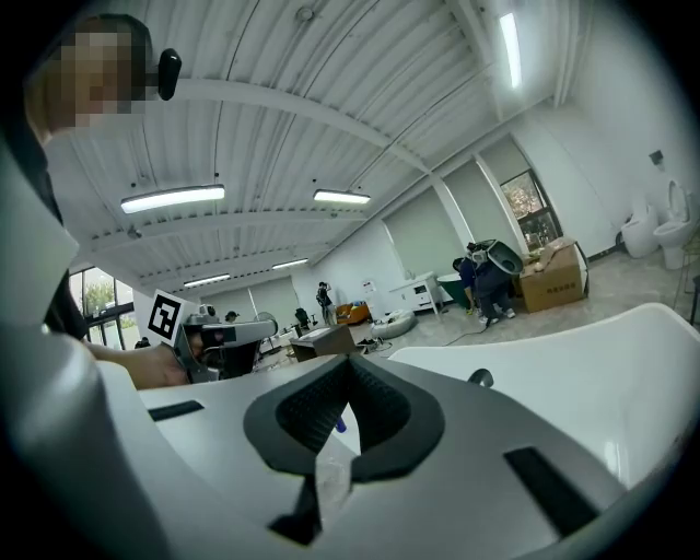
Q: Estimate how far from the lens the point at (324,232) is.
a: 1.08 m b: 2.24 m c: 4.66 m
A: c
Q: Now determine: the point at (448,213) or the point at (421,150), which is farther from the camera?
a: the point at (421,150) b: the point at (448,213)
A: b
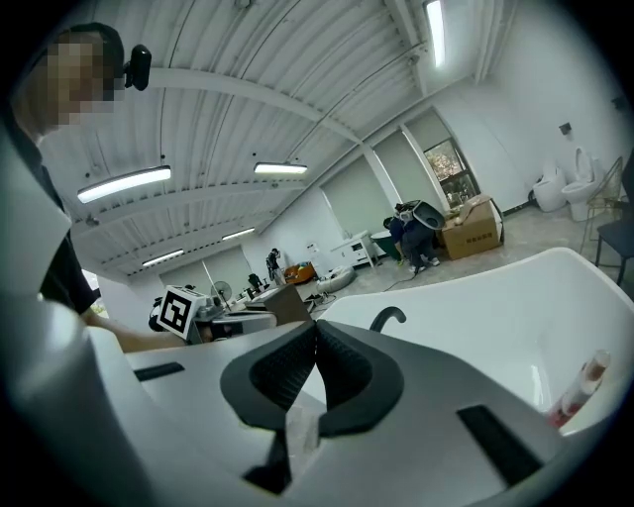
Q: Estimate how far from the lens the point at (433,245) is.
a: 4.82 m b: 1.31 m c: 9.22 m d: 2.51 m
A: d
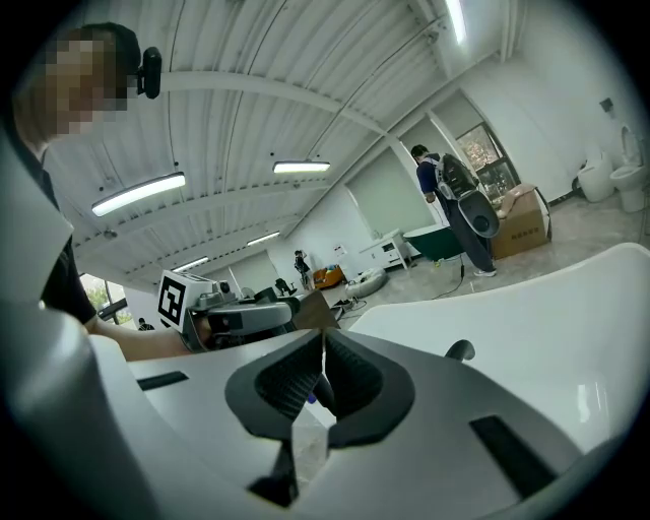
Q: Estimate how far from the lens the point at (374,139) is.
a: 1.89 m b: 2.71 m
A: b
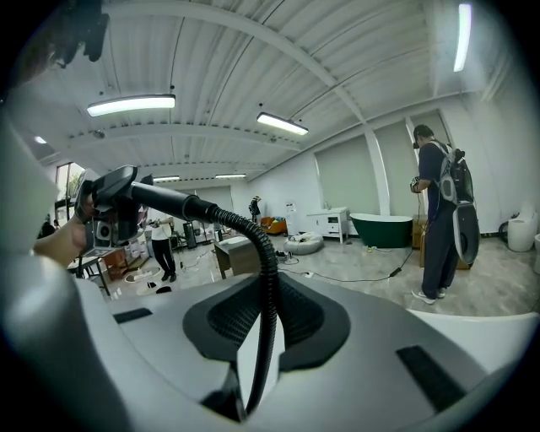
Q: Estimate how far from the lens the point at (234,274) is.
a: 0.46 m b: 0.94 m c: 1.33 m d: 0.66 m
A: c
